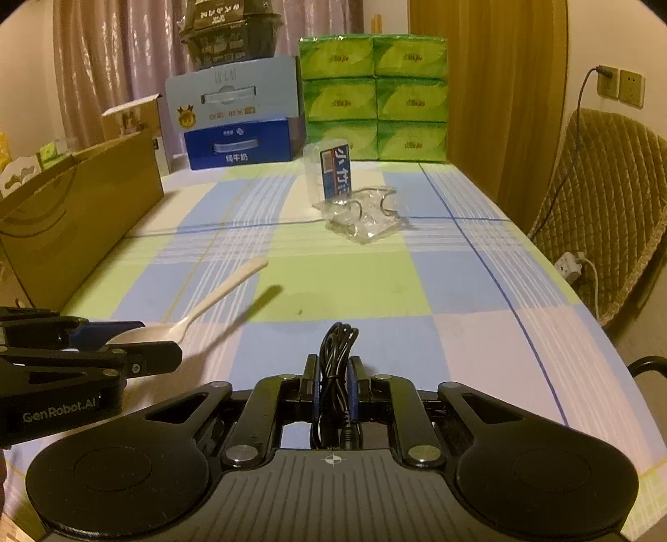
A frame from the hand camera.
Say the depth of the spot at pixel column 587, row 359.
18.2 centimetres.

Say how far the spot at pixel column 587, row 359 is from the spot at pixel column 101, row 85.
216.9 centimetres.

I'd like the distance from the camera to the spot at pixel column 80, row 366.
9.6 centimetres.

